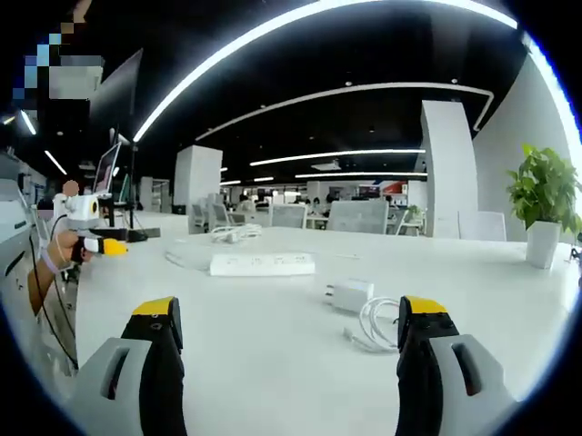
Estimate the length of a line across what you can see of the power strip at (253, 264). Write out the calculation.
Physical size ≈ 21.5 cm
Opposite edges: (209, 265), (315, 264)
Apparent size = sqrt((315 - 209)^2 + (265 - 264)^2) = 106 px
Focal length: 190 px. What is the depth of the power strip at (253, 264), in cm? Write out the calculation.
Depth = focal length * physical size / apparent size = 190 * 21.5 / 106 = 38.5 cm
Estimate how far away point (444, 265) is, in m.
0.394
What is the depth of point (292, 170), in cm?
502.9
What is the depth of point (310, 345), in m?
0.157
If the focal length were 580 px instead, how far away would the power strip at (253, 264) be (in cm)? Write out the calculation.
Depth = focal length * physical size / apparent size = 580 * 21.5 / 106 = 117.6 cm
